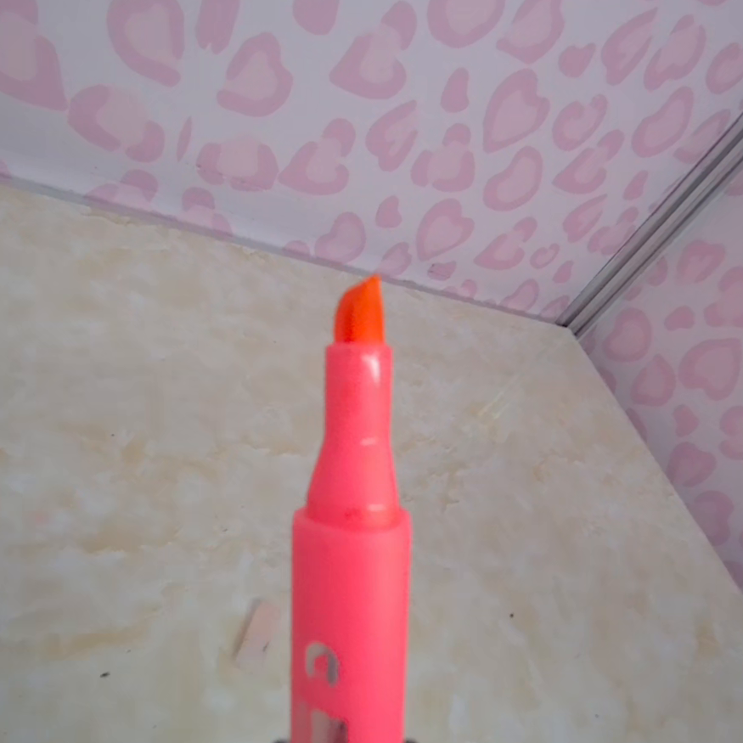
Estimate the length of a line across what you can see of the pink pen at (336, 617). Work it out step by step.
Physical size ≈ 1.4 cm
Opposite edges: (292, 617), (407, 618)
Apparent size = sqrt((407 - 292)^2 + (618 - 617)^2) = 115 px
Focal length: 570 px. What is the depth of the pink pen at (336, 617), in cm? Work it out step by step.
Distance from the camera = focal length * physical size / apparent size = 570 * 1.4 / 115 = 6.9 cm
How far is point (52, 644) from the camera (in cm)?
27.7
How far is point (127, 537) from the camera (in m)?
0.33
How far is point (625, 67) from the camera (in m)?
0.57
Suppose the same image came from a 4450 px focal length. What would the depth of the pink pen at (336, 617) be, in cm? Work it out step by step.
Distance from the camera = focal length * physical size / apparent size = 4450 * 1.4 / 115 = 54.2 cm
